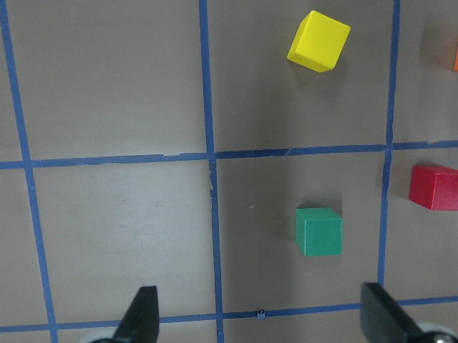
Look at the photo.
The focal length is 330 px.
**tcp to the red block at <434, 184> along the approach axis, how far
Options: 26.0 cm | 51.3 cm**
26.0 cm

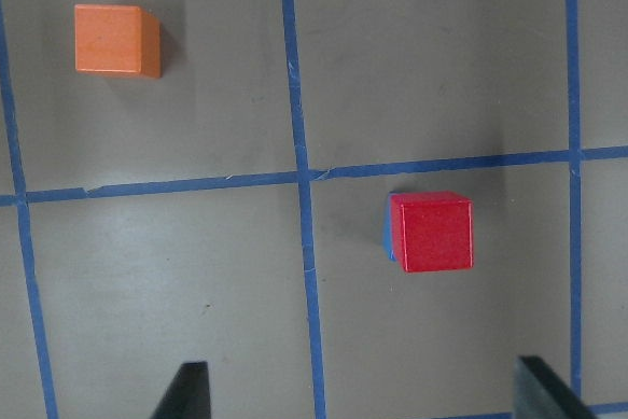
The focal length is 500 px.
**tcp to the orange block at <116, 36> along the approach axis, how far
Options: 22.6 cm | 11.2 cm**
22.6 cm

